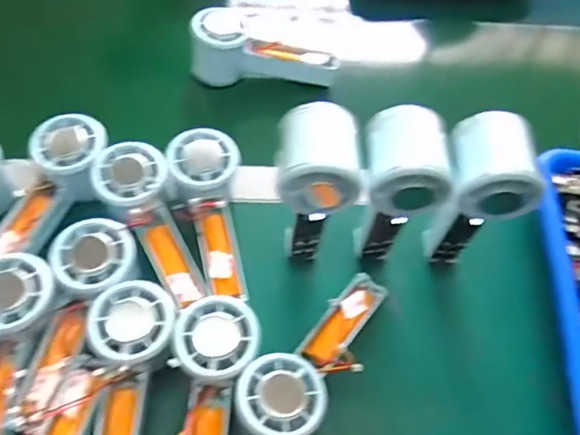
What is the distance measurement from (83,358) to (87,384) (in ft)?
0.061

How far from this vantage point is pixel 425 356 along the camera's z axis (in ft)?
1.465

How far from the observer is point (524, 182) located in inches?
13.87

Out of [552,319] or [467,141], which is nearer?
[467,141]

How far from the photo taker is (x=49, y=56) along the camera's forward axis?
2.754ft

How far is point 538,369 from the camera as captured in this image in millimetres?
417

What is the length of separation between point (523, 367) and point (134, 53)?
0.756 m

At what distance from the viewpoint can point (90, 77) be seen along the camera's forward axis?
0.878 m

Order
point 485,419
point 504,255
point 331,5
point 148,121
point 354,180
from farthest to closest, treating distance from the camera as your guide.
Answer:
point 148,121
point 331,5
point 504,255
point 485,419
point 354,180

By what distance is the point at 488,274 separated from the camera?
18.46 inches

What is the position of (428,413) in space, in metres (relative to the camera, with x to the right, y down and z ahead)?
(0.112, 0.158, 0.438)

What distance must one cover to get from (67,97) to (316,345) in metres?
0.662

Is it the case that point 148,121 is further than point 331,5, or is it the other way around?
point 148,121

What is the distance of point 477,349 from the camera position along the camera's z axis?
43.7 centimetres

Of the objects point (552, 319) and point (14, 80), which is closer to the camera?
point (552, 319)

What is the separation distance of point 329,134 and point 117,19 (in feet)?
2.136

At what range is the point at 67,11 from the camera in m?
0.840

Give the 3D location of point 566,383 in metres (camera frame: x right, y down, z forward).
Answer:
(0.208, 0.125, 0.406)

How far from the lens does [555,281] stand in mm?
442

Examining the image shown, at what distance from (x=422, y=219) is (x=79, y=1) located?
2.177ft

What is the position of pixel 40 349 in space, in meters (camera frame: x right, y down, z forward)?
(-0.177, 0.093, 0.383)

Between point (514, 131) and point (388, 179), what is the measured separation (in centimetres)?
10.1

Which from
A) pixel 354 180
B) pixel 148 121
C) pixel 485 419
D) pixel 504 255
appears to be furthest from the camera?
pixel 148 121
